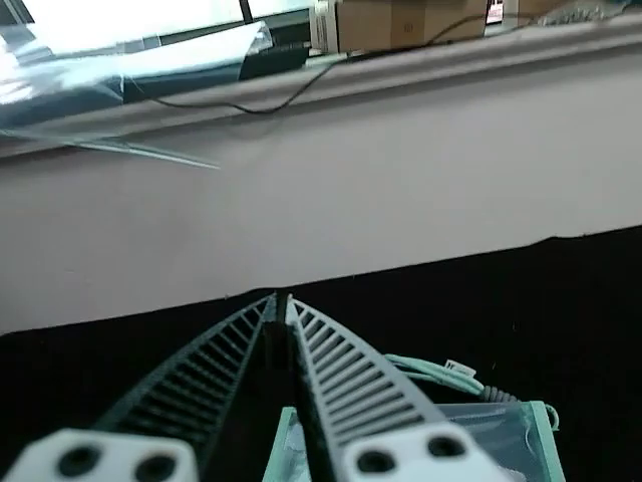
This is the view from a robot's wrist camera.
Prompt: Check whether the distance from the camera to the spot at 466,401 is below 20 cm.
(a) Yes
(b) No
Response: b

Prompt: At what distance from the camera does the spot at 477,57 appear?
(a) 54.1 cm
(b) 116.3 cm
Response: a

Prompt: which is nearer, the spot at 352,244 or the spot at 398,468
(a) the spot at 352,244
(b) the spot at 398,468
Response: b

